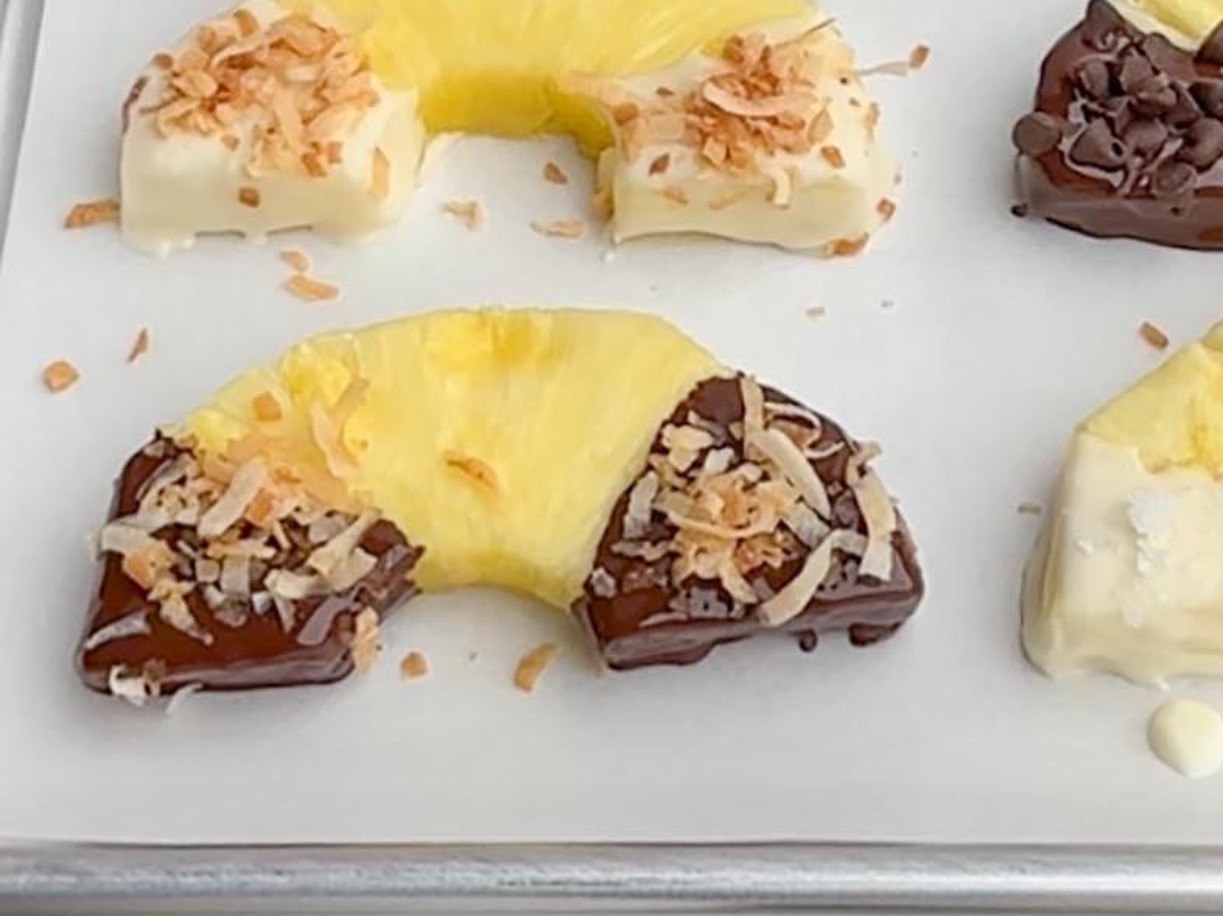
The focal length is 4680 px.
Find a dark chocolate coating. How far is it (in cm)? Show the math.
Location: (704, 605)
Edge pixels: (576, 608), (907, 529)
Size in pixels = √((907 - 576)² + (608 - 529)²) = 340 px
Real size ≈ 3.8 cm
Depth = focal length × real size / size in pixels = 4680 × 3.8 / 340 = 52.3 cm
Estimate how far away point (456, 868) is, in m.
0.504
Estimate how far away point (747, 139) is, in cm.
55.5
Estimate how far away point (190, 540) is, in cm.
52.4
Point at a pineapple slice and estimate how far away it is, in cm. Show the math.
Location: (492, 506)
Edge pixels: (103, 537), (879, 484)
Size in pixels = √((879 - 103)² + (537 - 484)²) = 778 px
Real size ≈ 8.8 cm
Depth = focal length × real size / size in pixels = 4680 × 8.8 / 778 = 52.9 cm
